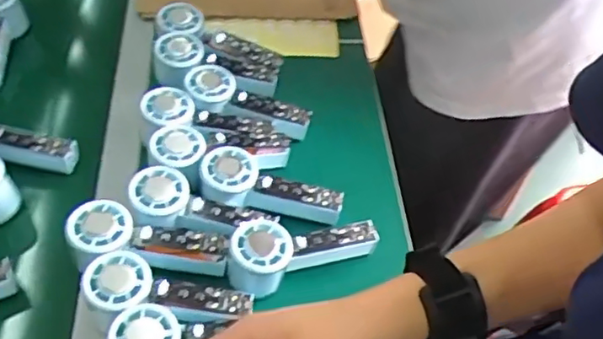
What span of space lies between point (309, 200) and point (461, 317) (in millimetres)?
299

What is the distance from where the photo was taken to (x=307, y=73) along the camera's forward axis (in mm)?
782

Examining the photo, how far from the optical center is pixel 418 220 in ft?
2.918

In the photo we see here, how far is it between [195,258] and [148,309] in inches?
3.13

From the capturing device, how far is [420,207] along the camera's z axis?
0.875 m

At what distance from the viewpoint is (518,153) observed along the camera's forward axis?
0.819 meters

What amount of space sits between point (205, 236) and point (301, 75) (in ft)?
0.990

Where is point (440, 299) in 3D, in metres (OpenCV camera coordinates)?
(0.075, 0.070, 0.316)

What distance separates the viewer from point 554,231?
1.108 ft

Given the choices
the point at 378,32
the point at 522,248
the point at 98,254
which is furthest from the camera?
the point at 378,32

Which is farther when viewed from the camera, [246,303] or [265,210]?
[265,210]

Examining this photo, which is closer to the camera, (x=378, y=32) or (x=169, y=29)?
(x=169, y=29)

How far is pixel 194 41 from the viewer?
0.714 meters

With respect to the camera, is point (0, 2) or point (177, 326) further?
point (0, 2)

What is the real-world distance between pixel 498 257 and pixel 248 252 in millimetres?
258

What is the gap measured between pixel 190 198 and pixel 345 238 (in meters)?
0.159

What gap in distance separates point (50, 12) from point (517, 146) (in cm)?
75.5

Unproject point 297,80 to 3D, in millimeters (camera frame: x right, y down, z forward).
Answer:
(-5, -117, 781)

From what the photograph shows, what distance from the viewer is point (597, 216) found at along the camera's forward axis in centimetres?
33.4

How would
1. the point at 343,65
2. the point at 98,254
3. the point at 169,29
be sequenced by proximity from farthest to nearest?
1. the point at 343,65
2. the point at 169,29
3. the point at 98,254

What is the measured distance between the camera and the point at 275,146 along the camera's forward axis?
645 mm

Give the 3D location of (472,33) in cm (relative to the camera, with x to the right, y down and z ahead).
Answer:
(20.4, -16.2, 70.4)

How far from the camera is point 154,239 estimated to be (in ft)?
1.821
